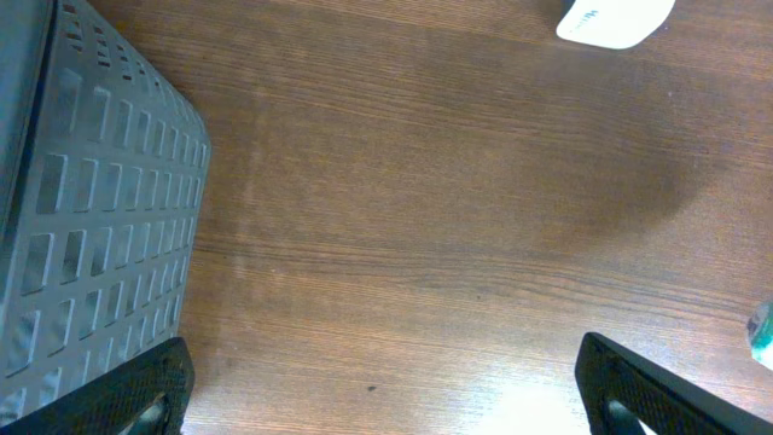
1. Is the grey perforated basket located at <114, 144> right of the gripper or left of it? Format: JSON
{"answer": "left"}
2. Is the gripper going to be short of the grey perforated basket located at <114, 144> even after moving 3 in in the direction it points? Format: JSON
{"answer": true}
